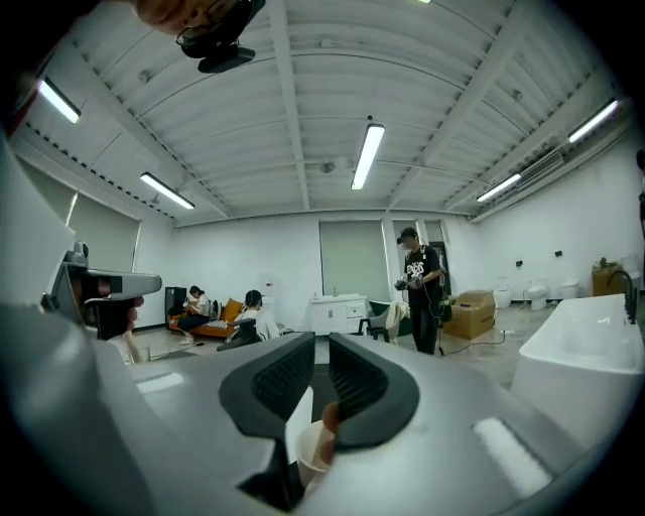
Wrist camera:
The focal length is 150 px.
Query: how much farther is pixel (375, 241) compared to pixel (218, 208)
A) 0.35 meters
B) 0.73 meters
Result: B
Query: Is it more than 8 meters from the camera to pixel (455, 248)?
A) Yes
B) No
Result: B
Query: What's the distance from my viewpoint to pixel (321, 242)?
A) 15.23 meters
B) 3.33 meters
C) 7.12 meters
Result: B
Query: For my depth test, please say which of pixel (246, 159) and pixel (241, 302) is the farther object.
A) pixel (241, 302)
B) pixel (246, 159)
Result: A
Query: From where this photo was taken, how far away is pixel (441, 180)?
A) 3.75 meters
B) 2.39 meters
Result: B
